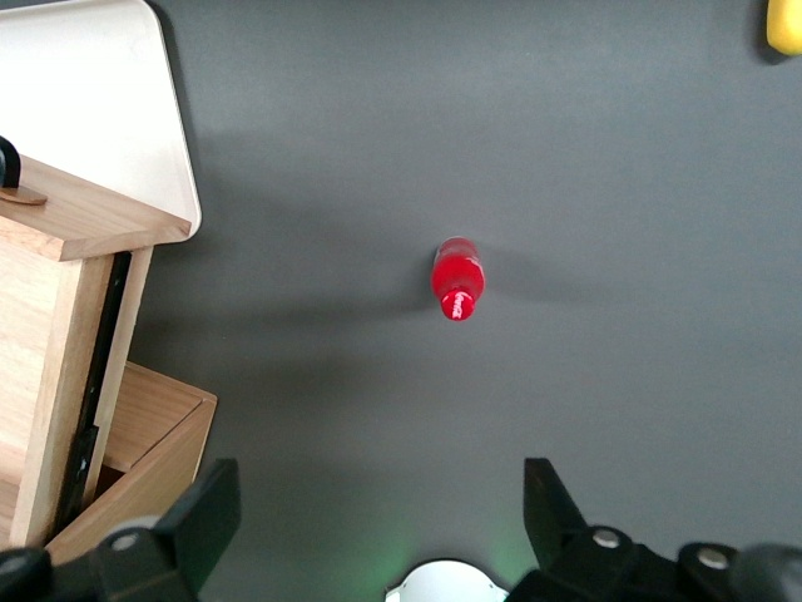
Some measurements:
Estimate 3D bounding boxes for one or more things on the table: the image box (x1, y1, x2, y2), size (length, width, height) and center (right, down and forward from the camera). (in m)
red bottle: [431, 237, 485, 321], [0.046, 0.042, 0.188], [0.057, -0.033, 0.484] m

